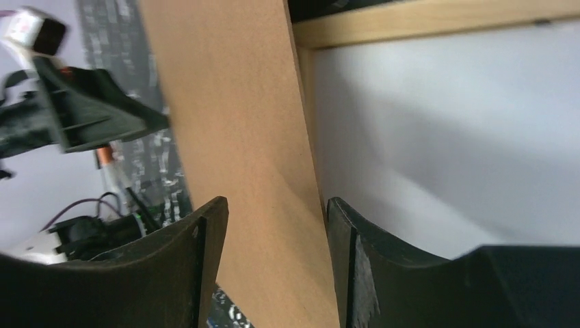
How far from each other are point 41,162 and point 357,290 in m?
0.867

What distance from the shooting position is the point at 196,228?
10.1 centimetres

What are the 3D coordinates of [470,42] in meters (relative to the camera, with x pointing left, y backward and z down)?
(-0.082, -0.133, -0.057)

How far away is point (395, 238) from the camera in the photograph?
9.0 centimetres

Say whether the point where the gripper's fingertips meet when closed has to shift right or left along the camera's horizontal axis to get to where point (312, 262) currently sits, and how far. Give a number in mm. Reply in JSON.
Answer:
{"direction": "right", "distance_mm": 22}

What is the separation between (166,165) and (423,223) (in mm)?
379

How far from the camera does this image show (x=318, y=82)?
20.2 centimetres

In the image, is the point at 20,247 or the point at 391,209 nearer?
the point at 391,209

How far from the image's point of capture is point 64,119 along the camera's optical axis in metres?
0.307

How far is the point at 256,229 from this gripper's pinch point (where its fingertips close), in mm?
106

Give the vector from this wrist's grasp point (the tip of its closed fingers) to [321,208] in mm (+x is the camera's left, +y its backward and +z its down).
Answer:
(-26, -22, 7)

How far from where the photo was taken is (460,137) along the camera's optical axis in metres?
0.147

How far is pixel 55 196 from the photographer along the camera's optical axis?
756 millimetres

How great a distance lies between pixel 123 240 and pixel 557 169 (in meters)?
0.628

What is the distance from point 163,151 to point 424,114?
1.248ft

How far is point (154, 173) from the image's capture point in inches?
19.51

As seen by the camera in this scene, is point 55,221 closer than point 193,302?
No

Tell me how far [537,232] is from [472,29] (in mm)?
97

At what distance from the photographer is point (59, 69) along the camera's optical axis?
1.041 feet

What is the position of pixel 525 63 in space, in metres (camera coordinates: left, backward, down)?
(-0.098, -0.122, -0.043)

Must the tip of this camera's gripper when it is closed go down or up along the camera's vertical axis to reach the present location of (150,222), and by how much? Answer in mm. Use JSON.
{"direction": "down", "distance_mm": 90}

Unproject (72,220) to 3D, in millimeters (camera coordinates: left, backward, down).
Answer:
(395, -530, 96)

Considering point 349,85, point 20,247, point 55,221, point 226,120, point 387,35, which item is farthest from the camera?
point 55,221

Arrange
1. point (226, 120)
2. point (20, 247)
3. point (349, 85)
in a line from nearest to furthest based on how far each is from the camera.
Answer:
point (349, 85) → point (226, 120) → point (20, 247)

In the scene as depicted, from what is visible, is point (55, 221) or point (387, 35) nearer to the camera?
point (387, 35)

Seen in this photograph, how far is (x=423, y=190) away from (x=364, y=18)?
101 millimetres

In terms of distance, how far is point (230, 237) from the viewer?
301mm
